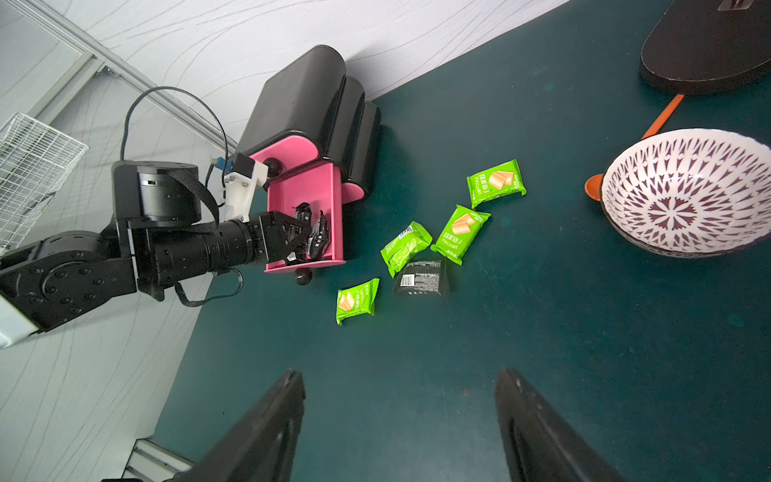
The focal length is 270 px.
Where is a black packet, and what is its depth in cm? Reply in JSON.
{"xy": [421, 278], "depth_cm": 37.0}
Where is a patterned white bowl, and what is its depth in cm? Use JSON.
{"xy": [686, 186], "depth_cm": 26.2}
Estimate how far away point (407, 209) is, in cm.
46.3
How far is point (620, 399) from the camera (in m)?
0.24
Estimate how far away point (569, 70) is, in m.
0.42
